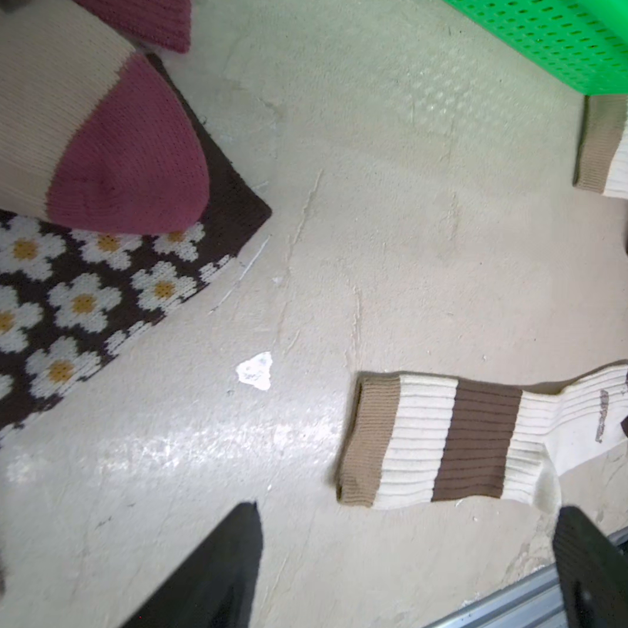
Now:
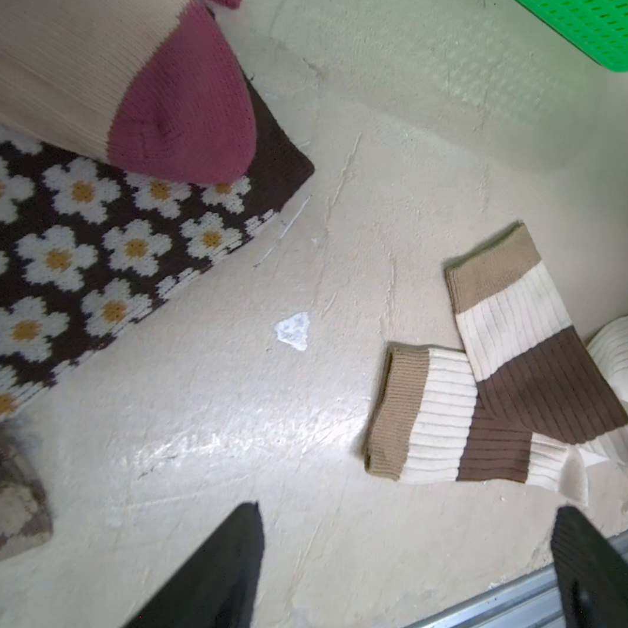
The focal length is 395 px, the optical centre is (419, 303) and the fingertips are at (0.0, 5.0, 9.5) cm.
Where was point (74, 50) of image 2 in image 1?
[5, 114]
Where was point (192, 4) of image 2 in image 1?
[133, 58]
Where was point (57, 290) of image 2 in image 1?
out of view
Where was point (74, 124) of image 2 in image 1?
[9, 187]
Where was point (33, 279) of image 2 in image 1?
out of view
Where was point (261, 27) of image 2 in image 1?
[213, 68]
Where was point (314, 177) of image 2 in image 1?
[272, 219]
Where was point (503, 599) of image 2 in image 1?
[477, 615]
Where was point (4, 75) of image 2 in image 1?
out of view
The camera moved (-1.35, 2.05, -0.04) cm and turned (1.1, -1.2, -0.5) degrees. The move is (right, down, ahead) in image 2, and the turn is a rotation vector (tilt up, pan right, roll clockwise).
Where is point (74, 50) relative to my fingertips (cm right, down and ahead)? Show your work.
Same point in image 1: (5, 114)
Lens distortion: small
With the camera's turn undone = (5, 114) rotated by (-1.1, 1.2, 0.5) degrees = (27, 124)
Parallax in y = 124 - 50 = 74 px
Pixels from centre = 124 - 303 = -179 px
Depth = (focal length * move down - pixels from centre * move ahead) / parallax = (395 * 2.05 - (-179) * (-0.04)) / 74 = (809.75 - 7.16) / 74 = 802.59 / 74 = 10.8 cm
Right of the camera ~ -9.5 cm
Down from the camera ~ -6.5 cm
From the fingertips = (right, down, depth) - fingertips = (-9.5, -6.5, 10.8) - (0.0, 5.0, 9.5) = (-9.5, -11.5, 1.3) cm
Between the fingers? no
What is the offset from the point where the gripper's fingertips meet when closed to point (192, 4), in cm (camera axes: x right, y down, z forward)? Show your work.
Same point in image 1: (133, 58)
Lens distortion: small
With the camera's turn undone = (133, 58) rotated by (-1.1, 1.2, 0.5) degrees = (151, 69)
Parallax in y = 69 - 4 = 65 px
Pixels from centre = 69 - 303 = -234 px
Depth = (focal length * move down - pixels from centre * move ahead) / parallax = (395 * 2.05 - (-234) * (-0.04)) / 65 = (809.75 - 9.36) / 65 = 800.39 / 65 = 12.3 cm
Right of the camera ~ -7.1 cm
Down from the camera ~ -8.7 cm
From the fingertips = (right, down, depth) - fingertips = (-7.1, -8.7, 12.3) - (0.0, 5.0, 9.5) = (-7.1, -13.7, 2.8) cm
Between the fingers? no
